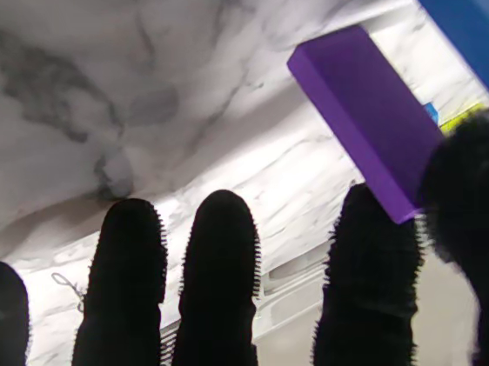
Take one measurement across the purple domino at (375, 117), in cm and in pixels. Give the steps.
Actual span ~ 1.9 cm
Endpoints: (340, 142), (411, 93)
Span in pixels = sqrt((411 - 340)**2 + (142 - 93)**2) = 86 px
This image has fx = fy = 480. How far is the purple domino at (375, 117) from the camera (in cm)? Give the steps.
Distance = focal length * actual span / span in pixels = 480 * 1.9 / 86 = 10.6 cm
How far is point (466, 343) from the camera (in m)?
0.709
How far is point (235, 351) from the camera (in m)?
0.104
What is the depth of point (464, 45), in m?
0.073
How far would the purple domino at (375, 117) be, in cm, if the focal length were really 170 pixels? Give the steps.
Distance = focal length * actual span / span in pixels = 170 * 1.9 / 86 = 3.8 cm
